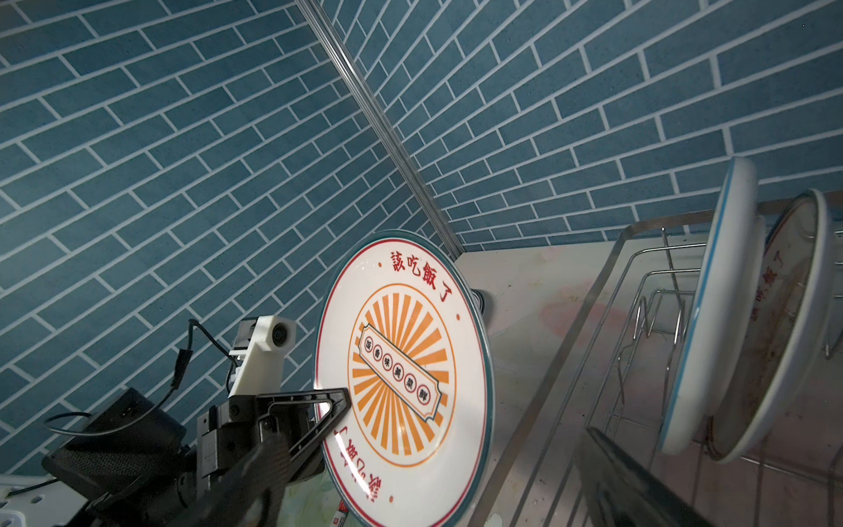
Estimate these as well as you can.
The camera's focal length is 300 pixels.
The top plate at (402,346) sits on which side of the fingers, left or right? Left.
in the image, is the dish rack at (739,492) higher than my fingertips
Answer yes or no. No.
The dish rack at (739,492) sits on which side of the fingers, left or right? Right.
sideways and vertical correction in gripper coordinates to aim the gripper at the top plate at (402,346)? Left by 1.6 cm, down by 4.5 cm.
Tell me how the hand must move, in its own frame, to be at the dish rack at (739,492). Right by 23.8 cm, down by 15.1 cm, forward by 6.7 cm.
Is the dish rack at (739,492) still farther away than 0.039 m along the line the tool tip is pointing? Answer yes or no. Yes.
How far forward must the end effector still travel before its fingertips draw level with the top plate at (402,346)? 10.0 cm.
